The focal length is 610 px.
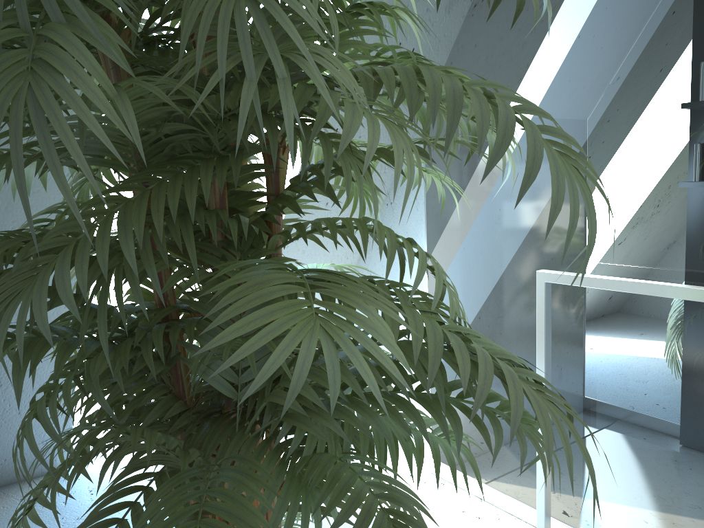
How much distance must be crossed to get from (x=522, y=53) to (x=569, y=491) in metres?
1.32

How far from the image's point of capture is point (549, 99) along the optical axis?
5.75ft

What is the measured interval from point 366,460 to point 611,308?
3.85 ft

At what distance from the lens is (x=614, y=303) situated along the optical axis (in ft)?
5.44

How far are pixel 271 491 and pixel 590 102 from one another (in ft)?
4.67

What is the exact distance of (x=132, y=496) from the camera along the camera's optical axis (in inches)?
89.6

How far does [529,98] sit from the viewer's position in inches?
71.1

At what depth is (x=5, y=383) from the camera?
6.69ft

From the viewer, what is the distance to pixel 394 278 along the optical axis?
2413 mm

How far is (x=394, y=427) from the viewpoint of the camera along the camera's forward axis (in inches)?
31.1

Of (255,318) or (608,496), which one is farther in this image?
(608,496)

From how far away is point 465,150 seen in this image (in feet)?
6.68

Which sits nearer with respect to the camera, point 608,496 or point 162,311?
point 162,311

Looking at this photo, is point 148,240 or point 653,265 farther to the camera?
point 653,265

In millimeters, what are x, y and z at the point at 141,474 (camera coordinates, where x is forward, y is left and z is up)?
(822, 283, -284)

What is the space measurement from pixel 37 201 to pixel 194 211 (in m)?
1.20

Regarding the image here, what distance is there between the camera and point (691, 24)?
1.42m

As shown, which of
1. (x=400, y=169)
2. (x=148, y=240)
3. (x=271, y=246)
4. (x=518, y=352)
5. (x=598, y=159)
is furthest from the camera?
(x=518, y=352)

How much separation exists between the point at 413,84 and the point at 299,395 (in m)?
0.38

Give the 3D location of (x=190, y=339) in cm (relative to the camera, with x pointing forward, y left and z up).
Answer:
(74, 20, -9)

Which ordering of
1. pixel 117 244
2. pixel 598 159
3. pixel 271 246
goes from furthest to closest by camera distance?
pixel 598 159 > pixel 271 246 > pixel 117 244

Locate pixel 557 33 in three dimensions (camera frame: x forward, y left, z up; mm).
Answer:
(1709, -575, 647)

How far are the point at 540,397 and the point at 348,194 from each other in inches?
11.4
